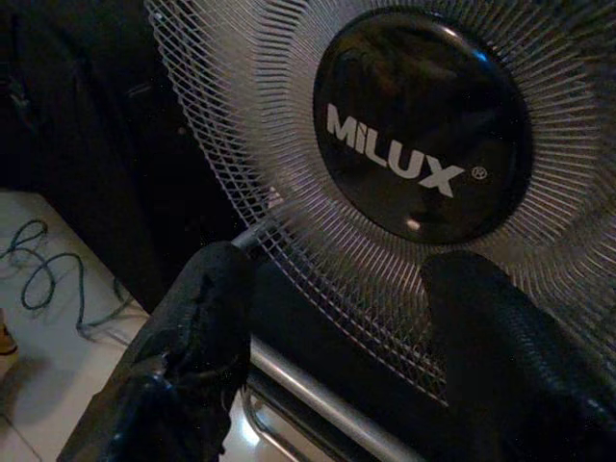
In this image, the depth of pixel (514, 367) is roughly 6.2 cm.
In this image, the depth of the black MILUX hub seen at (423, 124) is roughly 13.7 cm.
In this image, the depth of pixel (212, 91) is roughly 27.3 cm.
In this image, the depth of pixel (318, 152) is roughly 21.7 cm.
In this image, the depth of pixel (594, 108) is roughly 10.9 cm.
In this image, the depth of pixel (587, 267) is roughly 13.6 cm.
